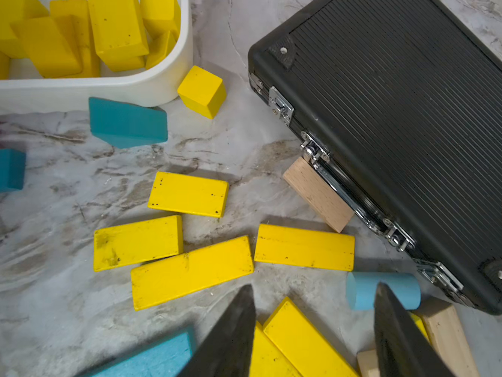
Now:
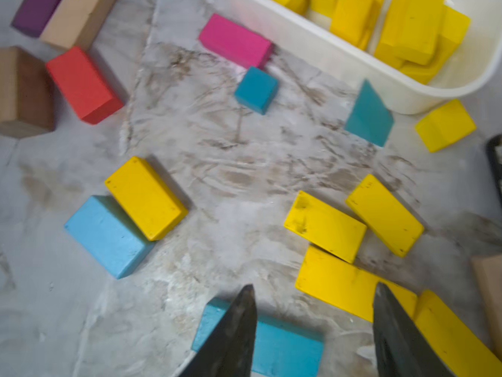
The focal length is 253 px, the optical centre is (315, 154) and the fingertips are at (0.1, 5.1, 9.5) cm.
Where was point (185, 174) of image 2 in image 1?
out of view
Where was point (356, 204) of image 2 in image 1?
[157, 204]
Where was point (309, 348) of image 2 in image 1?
[182, 342]
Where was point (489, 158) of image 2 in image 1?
[257, 94]
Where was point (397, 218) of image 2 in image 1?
[201, 190]
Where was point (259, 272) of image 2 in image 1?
[102, 324]
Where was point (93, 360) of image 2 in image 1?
out of view
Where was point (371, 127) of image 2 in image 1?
[141, 133]
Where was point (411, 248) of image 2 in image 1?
[225, 204]
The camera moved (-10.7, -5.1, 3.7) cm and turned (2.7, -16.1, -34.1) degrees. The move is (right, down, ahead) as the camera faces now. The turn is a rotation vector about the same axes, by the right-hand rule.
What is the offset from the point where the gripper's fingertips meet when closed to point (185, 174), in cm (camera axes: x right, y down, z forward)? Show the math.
In image 1: out of view, so can't triangulate
Estimated depth: about 21.4 cm
Right of the camera = (x - centre x) * depth / focal length = (185 - 315) * 21.4 / 253 = -11.0 cm
Down from the camera = (y - centre y) * depth / focal length = (174 - 154) * 21.4 / 253 = 1.7 cm
Offset = (right, down, depth) - fingertips = (-11.0, 1.7, 21.4) - (0.1, 5.1, 9.5) = (-11.1, -3.4, 11.9) cm
Between the fingers? no
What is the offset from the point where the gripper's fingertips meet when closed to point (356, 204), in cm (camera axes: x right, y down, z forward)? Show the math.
In image 1: (157, 204)
Lens distortion: small
Corrected for the turn = (157, 204) rotated by (-2.7, 16.1, 34.1) degrees = (236, 142)
Parallax in x = 236 - 356 = -120 px
Pixels from centre = 236 - 315 = -79 px
Depth = (focal length * move right - pixels from centre * move ahead) / parallax = (253 * (-10.7) - (-79) * 3.7) / (-120) = (-2707.1 - (-292.3)) / (-120) = -2414.8 / (-120) = 20.1 cm
Right of the camera: about 3.3 cm
Down from the camera: about 3.7 cm
Offset = (right, down, depth) - fingertips = (3.3, 3.7, 20.1) - (0.1, 5.1, 9.5) = (3.2, -1.4, 10.6) cm
Between the fingers? no
